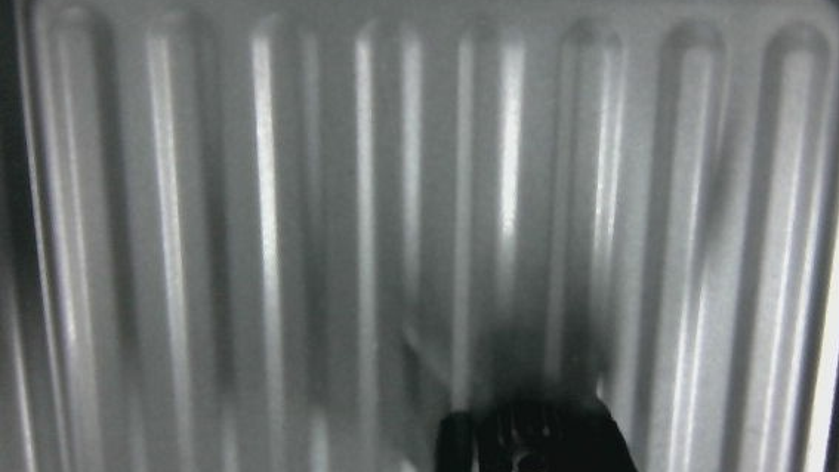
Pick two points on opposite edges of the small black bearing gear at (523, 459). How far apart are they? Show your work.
Actual size ≈ 2.0 cm
Edges: (480, 462), (576, 456)
Apparent size = √((576 − 480)² + (462 − 456)²) = 96 px
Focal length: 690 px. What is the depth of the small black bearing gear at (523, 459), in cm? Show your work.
Depth = focal length × actual size ÷ apparent size = 690 × 2.0 ÷ 96 = 14.4 cm
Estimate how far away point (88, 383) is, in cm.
15.0
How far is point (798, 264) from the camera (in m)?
0.14
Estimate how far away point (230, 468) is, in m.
0.15
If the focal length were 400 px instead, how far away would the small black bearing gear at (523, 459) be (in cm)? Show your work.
Depth = focal length × actual size ÷ apparent size = 400 × 2.0 ÷ 96 = 8.3 cm
